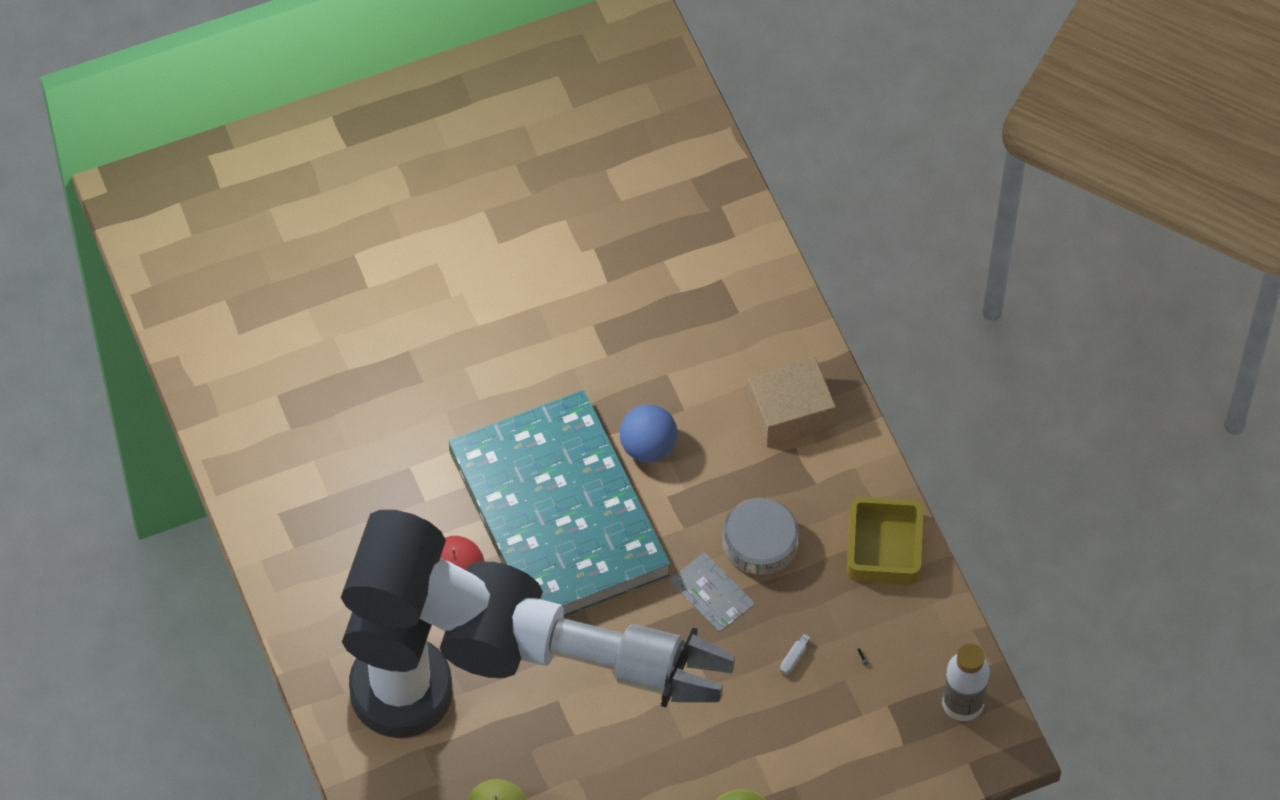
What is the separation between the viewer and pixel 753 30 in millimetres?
6260

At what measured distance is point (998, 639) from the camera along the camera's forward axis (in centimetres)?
576.8

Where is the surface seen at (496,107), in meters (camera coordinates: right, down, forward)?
(-0.172, -0.351, 5.083)

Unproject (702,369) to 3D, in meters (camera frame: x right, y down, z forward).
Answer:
(0.072, -0.035, 4.905)

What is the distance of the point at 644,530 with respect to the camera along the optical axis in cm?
476.8

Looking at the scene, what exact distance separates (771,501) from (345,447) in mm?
495

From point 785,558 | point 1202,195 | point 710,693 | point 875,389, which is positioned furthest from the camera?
point 875,389

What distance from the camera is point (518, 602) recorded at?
446.5 cm

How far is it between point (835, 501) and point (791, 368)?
6.39 inches

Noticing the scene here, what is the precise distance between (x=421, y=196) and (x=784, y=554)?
650 mm

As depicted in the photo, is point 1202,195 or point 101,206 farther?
point 1202,195

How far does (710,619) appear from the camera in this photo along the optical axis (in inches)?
186.81

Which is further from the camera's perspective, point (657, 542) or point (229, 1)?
point (229, 1)

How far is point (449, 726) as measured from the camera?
4.679 m

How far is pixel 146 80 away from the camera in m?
4.929

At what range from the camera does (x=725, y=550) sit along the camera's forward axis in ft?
15.668

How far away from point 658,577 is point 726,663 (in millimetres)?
332
